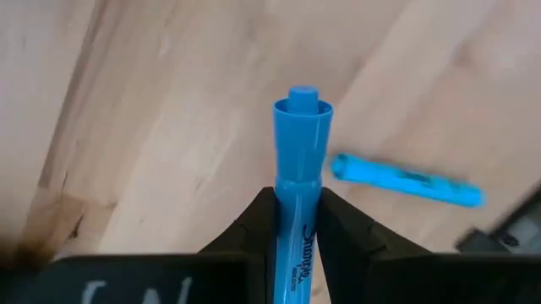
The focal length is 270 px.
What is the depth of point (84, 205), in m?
0.180
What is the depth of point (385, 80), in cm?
17.1
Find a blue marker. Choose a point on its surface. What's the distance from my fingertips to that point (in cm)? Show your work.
Where the fingertips would meet: pixel (298, 202), depth ~ 11.0 cm
Blue marker: pixel (356, 170), depth ~ 17.9 cm
Forward = object depth - fingertip depth = 17.9 - 11.0 = 6.9 cm
Right of the fingertips ~ 4.4 cm
Down from the fingertips ~ -0.9 cm
Total distance = sqrt(forward**2 + right**2 + down**2) = sqrt(6.9**2 + 4.4**2 + (-0.9)**2) = 8.2 cm
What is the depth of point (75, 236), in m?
0.190
